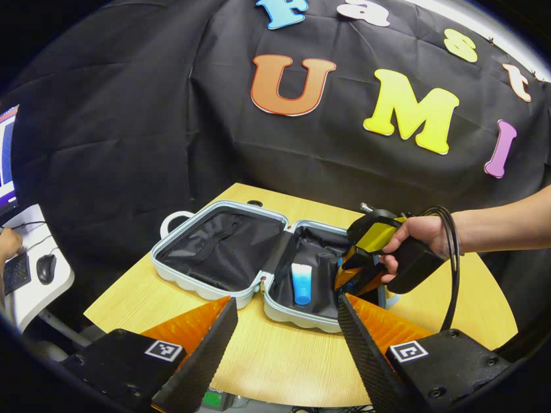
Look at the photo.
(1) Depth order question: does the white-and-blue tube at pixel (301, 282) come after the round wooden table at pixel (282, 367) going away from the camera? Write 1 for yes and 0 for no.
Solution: 1
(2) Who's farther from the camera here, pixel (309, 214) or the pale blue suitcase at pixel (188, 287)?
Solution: pixel (309, 214)
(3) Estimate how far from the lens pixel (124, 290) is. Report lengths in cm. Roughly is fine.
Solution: 30 cm
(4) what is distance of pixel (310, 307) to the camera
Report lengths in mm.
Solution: 338 mm
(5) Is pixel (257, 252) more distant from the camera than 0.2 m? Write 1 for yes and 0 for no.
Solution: 1
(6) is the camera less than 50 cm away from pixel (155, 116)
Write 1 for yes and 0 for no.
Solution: 0
